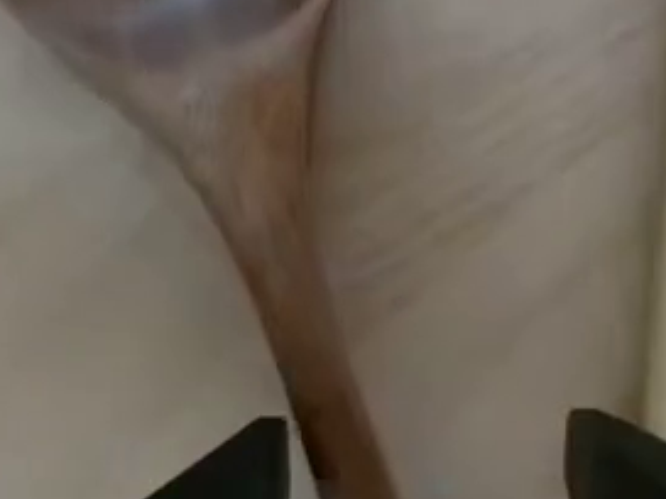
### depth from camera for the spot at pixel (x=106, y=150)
Close to 4.7 in.

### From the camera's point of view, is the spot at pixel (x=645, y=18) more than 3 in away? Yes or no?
Yes.

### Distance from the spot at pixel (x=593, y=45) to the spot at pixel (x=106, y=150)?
My estimate is 2.9 in.

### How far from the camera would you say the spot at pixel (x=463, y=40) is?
Depth: 4.6 in.

